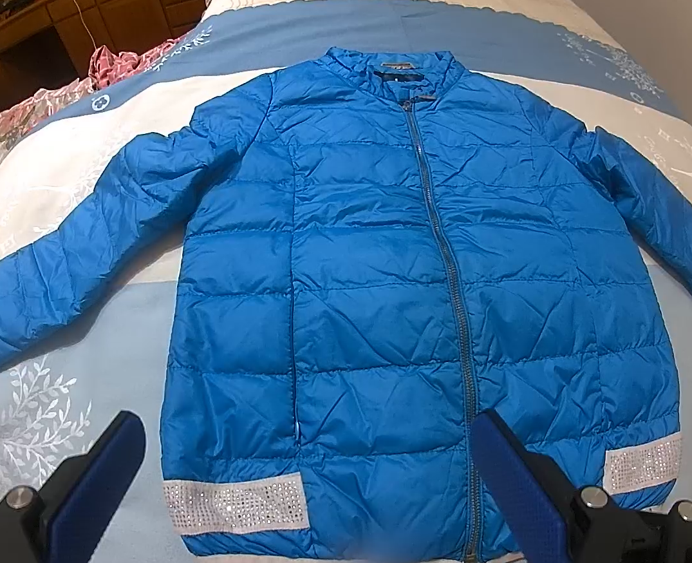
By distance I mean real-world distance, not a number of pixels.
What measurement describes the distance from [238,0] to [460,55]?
0.50m

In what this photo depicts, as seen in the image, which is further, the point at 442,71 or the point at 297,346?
the point at 442,71

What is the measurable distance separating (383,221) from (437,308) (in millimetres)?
97

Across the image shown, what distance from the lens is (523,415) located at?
0.26m

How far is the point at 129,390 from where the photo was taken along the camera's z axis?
0.30 metres

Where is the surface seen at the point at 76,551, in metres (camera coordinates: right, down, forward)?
(-0.057, 0.058, 0.055)

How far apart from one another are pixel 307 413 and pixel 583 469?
0.22m

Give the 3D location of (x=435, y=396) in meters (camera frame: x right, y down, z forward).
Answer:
(0.064, 0.080, 0.267)

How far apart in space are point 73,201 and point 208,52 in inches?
12.96

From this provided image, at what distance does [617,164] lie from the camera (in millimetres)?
362

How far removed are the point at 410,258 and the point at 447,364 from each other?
0.09m

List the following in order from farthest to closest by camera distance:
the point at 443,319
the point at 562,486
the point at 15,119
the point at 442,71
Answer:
the point at 15,119 > the point at 442,71 > the point at 443,319 > the point at 562,486

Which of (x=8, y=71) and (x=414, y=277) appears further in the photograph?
(x=8, y=71)

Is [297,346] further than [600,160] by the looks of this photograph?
No

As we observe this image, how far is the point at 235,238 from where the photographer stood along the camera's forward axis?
33.8 centimetres

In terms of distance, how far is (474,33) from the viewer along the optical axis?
59.1 cm

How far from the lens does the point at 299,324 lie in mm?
298

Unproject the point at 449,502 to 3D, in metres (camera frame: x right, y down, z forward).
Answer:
(0.074, 0.148, 0.232)

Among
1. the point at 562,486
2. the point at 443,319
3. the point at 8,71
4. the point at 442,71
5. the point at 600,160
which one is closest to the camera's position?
the point at 562,486

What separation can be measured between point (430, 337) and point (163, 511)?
0.813 ft

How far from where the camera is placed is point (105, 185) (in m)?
0.40

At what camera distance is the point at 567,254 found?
328mm

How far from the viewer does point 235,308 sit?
0.30 m
